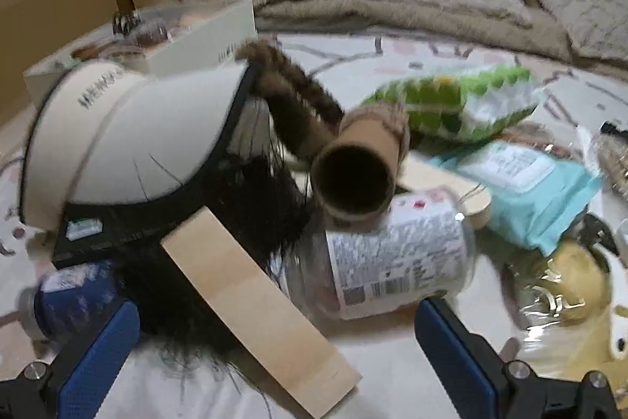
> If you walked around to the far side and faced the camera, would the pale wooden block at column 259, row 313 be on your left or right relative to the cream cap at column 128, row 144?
left
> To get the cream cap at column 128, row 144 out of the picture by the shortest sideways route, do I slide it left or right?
left
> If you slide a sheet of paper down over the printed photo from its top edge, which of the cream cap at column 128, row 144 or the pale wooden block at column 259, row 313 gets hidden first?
the cream cap
